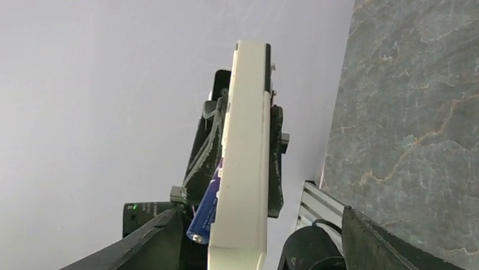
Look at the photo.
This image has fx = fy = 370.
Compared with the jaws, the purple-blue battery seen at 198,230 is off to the left.
